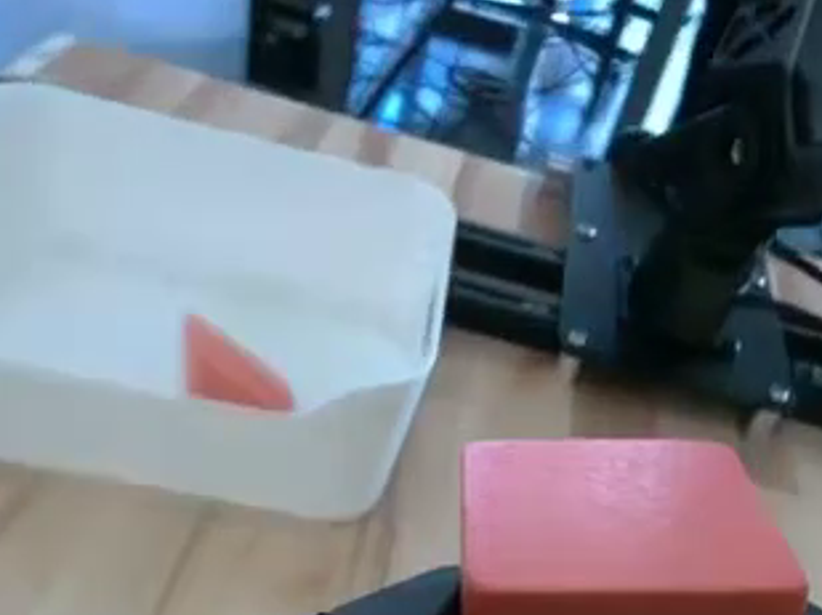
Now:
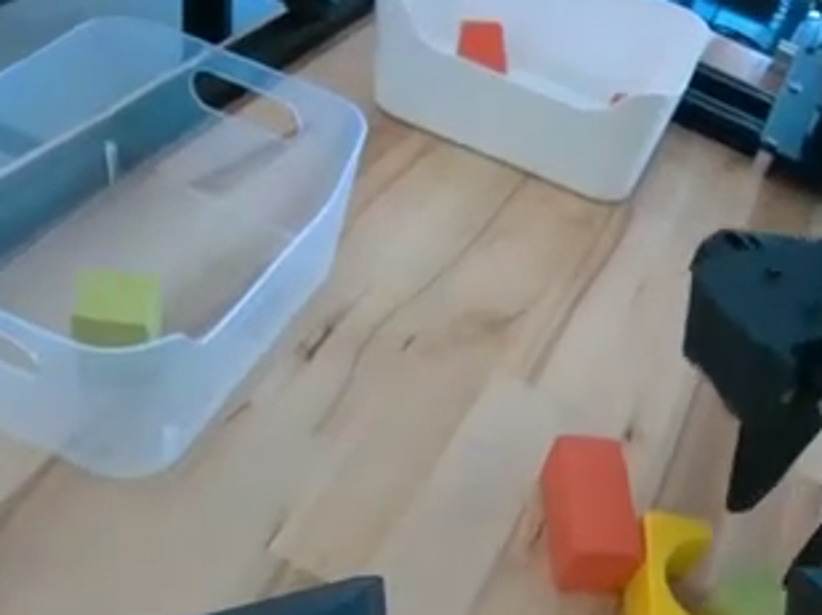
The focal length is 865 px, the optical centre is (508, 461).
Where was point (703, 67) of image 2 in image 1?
[462, 230]
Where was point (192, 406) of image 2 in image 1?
out of view
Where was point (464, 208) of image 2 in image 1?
out of view
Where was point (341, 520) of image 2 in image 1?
out of view
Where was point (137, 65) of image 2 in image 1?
out of view
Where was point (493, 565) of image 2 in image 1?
out of view
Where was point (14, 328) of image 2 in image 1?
out of view
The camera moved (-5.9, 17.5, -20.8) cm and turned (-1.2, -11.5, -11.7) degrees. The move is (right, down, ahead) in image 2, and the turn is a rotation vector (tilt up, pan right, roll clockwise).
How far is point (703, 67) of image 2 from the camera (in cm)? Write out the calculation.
In image 1: (462, 230)
Lens distortion: small
Without the rotation = (462, 230) rotated by (1.2, 11.5, 11.7) degrees = (687, 220)
Disparity in y = 220 − 67 = 153 px
Pixels from centre = 220 − 461 = -241 px
Depth = (focal length × move down − pixels from centre × move ahead) / disparity = (865 × 17.5 − (-241) × (-20.8)) / 153 = (15137.5 − 5012.8) / 153 = 10124.7 / 153 = 66.2 cm
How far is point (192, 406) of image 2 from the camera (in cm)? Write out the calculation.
In image 1: out of view, so can't triangulate
Depth by eye ≈ 34.1 cm
